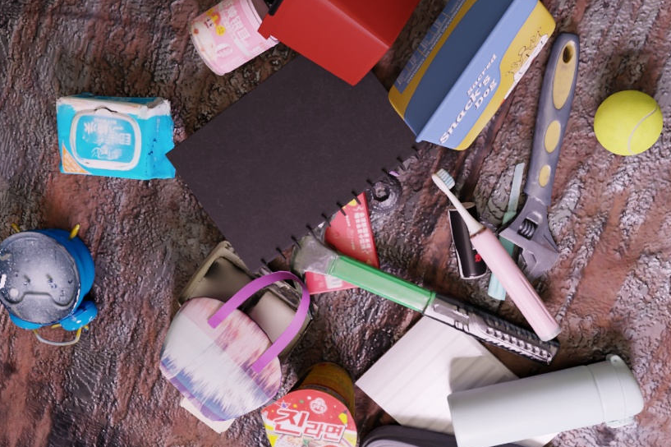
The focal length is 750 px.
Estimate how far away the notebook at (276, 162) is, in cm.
80.6
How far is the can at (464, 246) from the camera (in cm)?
83.7
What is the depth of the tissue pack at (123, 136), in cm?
86.0
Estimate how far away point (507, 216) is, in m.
0.829
